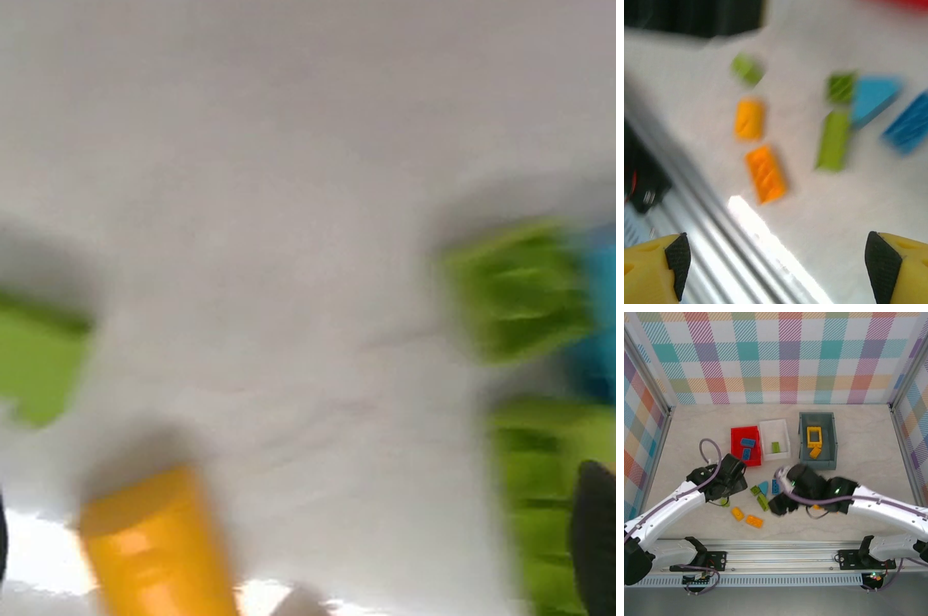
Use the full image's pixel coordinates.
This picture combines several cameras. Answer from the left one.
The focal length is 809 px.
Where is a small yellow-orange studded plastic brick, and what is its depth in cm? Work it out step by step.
Location: (161, 569)
Edge pixels: (103, 608), (229, 557)
Size in the image = √((229 − 103)² + (608 − 557)²) = 136 px
Actual size ≈ 3.2 cm
Distance = focal length × actual size / size in the image = 809 × 3.2 / 136 = 19.0 cm
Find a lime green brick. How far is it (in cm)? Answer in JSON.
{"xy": [13, 354], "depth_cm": 18.4}
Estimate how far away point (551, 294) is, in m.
0.21
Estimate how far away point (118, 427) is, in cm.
21.8
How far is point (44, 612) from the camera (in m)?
0.21
